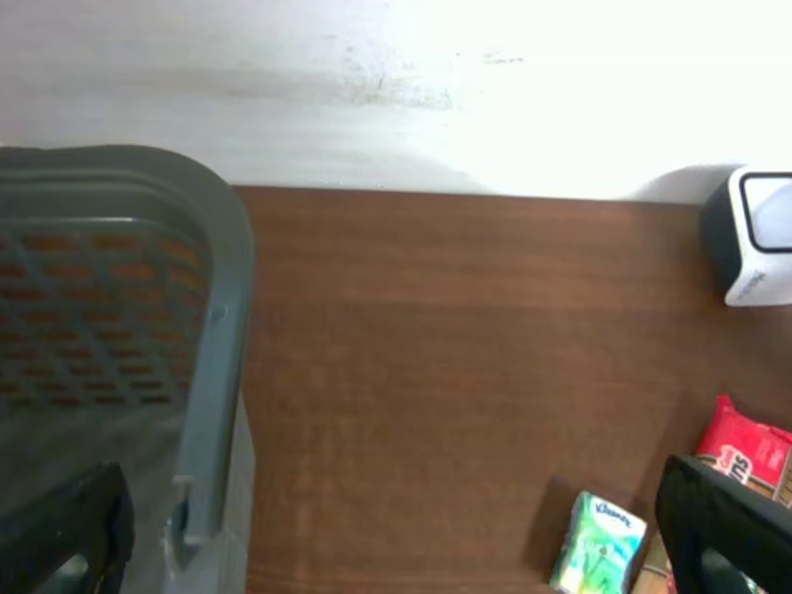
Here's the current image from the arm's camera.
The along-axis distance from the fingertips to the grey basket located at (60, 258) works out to 190 millimetres.
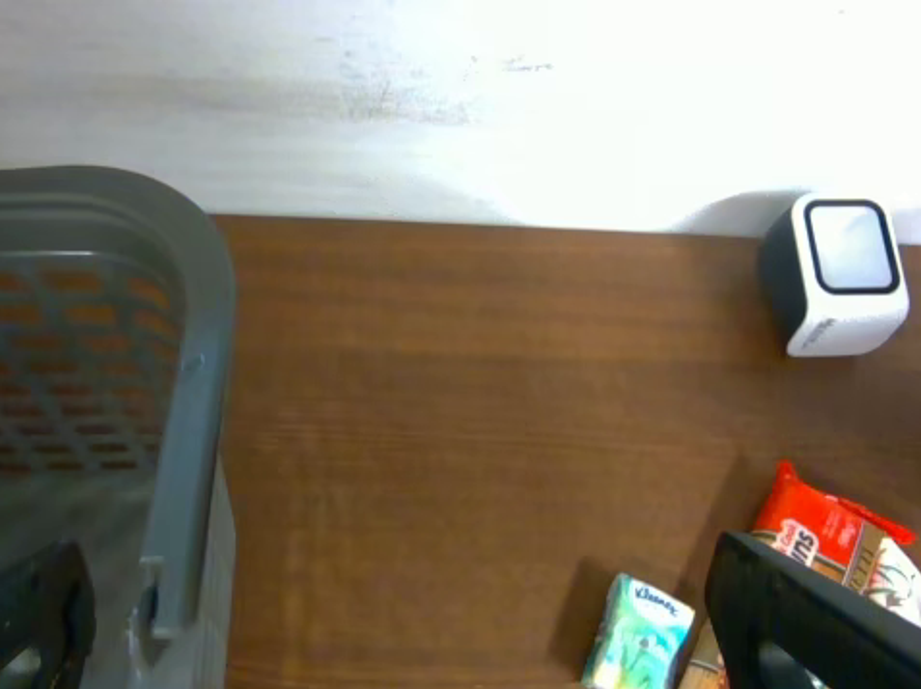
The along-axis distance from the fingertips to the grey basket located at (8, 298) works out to 188 millimetres.
